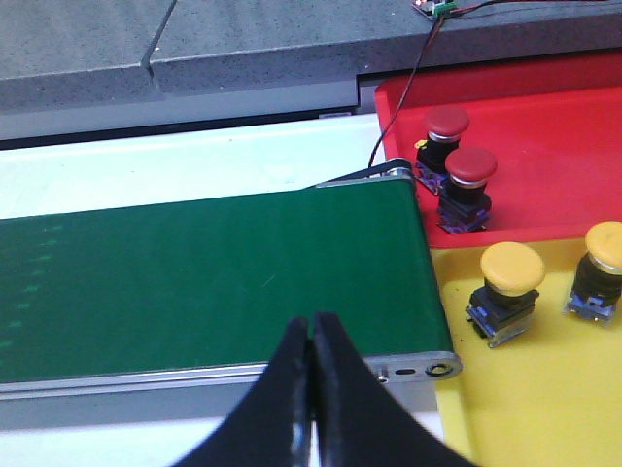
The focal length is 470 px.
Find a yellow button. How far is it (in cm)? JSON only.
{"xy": [510, 265], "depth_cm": 29.7}
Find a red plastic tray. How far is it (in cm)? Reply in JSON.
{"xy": [547, 116], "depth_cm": 50.7}
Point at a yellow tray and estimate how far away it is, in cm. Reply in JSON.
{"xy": [535, 401], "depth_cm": 31.0}
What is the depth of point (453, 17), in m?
0.49
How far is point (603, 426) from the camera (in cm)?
29.4
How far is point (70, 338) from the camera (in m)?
0.32
